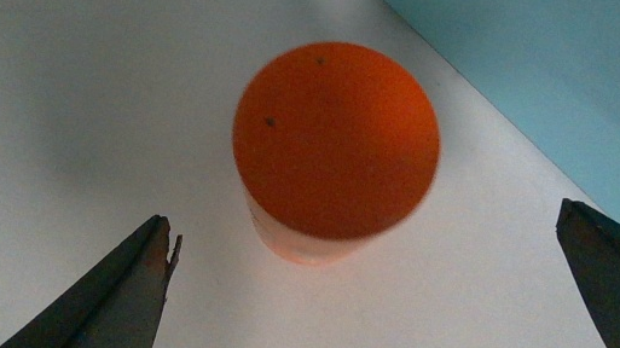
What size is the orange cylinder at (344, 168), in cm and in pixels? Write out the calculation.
Real size ≈ 4.5 cm
Endpoints: (305, 44), (367, 240)
Size in pixels = √((367 - 305)² + (240 - 44)²) = 206 px
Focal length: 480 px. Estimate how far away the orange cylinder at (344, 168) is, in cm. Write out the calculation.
Depth = focal length × real size / size in pixels = 480 × 4.5 / 206 = 10.5 cm
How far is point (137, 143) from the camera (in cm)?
18.3
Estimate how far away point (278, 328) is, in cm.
16.5
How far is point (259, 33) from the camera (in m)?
0.206
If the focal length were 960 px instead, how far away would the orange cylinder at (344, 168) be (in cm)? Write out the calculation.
Depth = focal length × real size / size in pixels = 960 × 4.5 / 206 = 21.0 cm
